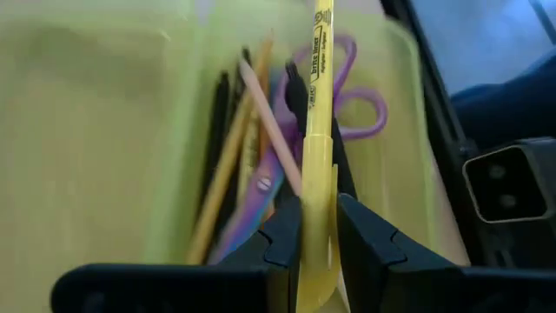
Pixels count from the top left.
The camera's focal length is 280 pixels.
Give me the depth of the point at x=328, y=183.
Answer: Approximately 3.8 inches.
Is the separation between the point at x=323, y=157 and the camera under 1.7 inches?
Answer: No
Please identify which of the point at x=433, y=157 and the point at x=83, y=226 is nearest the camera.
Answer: The point at x=83, y=226 is closer.
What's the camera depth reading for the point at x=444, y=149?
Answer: Close to 7.6 inches.
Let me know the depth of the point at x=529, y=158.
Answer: Its depth is about 6.1 inches.
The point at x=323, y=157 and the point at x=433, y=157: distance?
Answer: Just about 4.9 inches.
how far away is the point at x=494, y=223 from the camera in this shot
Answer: The camera is 6.9 inches from the point at x=494, y=223.
